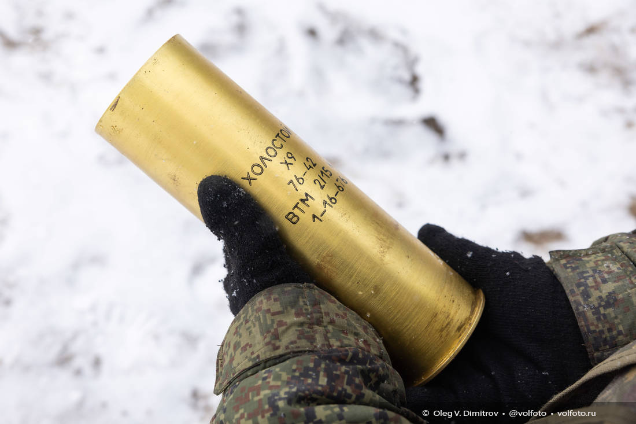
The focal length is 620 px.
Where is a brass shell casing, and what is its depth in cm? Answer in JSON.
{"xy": [299, 203], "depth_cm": 43.1}
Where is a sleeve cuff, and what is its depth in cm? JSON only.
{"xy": [289, 331], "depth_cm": 40.7}
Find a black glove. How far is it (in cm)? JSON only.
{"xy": [506, 336], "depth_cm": 46.6}
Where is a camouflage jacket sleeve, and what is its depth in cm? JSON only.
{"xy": [305, 364], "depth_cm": 38.6}
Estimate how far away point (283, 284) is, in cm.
43.0
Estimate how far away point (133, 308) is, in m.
0.617
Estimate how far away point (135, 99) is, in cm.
42.1
